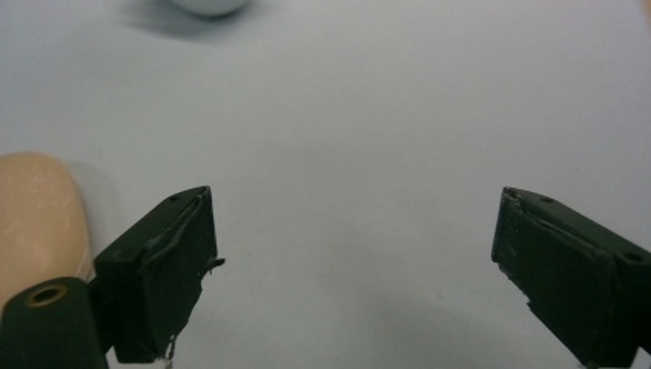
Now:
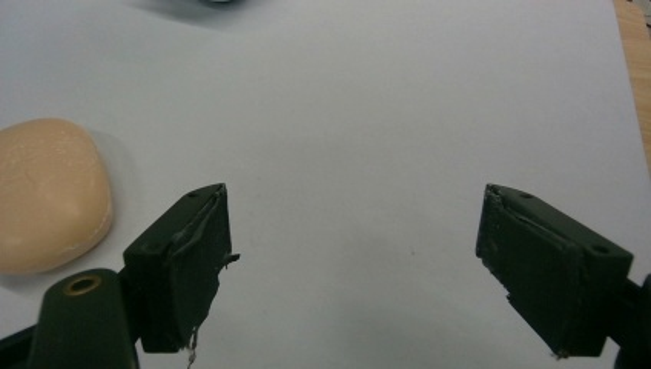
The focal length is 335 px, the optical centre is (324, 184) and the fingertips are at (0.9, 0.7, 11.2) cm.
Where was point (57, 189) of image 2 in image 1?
[23, 237]
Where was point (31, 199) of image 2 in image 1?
out of view
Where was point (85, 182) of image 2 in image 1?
[56, 226]
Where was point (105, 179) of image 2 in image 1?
[82, 219]
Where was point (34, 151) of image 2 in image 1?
[0, 192]
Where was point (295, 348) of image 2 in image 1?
out of view
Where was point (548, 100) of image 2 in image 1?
[574, 101]
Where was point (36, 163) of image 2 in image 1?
[2, 207]
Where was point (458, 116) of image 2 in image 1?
[472, 119]
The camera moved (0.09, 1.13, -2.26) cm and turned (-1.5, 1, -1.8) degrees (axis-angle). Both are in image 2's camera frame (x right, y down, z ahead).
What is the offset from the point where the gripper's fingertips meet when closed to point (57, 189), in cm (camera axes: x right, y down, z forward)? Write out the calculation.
Same point in image 1: (23, 237)
Lens distortion: small
Corrected for the turn = (23, 237) rotated by (1.5, -1, 1.8) degrees = (12, 219)
Shift in x = 12 - 57 = -45 px
Pixels from centre = 12 - 324 = -312 px
Depth = (focal length * move right - pixels from centre * move ahead) / shift = (335 * 0.09 - (-312) * (-2.26)) / (-45) = (30.15 - 705.12) / (-45) = -674.97 / (-45) = 15.0 cm
Right of the camera ≈ -12.1 cm
Down from the camera ≈ 0.3 cm
From the fingertips = (right, down, depth) - fingertips = (-12.1, 0.3, 15.0) - (0.9, 0.7, 11.2) = (-13.0, -0.4, 3.8) cm
Is that point where the fingertips would close? no
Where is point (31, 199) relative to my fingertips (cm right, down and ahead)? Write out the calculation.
Same point in image 1: out of view, so can't triangulate
Depth ≈ 14.6 cm
Right of the camera = (x - centre x) * depth / focal length = (31 - 324) * 14.6 / 335 = -12.8 cm
Down from the camera = (y - centre y) * depth / focal length = (199 - 184) * 14.6 / 335 = 0.7 cm
From the fingertips = (right, down, depth) - fingertips = (-12.8, 0.7, 14.6) - (0.9, 0.7, 11.2) = (-13.7, 0.0, 3.4) cm
Is that point where the fingertips would close? no
